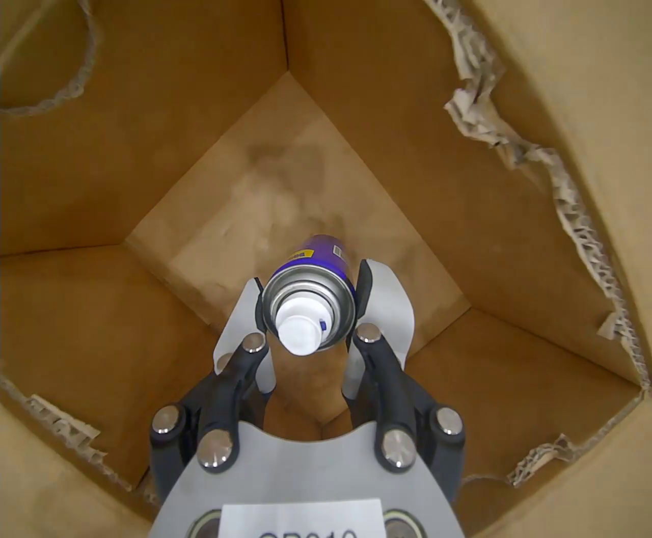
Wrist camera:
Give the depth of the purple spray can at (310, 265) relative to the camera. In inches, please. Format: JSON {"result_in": 4.1}
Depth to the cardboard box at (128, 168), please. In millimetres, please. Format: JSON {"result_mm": 160}
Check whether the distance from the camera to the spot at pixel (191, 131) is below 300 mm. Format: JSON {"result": true}
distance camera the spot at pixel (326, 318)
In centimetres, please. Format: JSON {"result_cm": 9.2}
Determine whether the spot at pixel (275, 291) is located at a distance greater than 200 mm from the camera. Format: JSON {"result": false}
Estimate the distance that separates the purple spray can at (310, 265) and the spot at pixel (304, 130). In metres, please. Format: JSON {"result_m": 0.175}
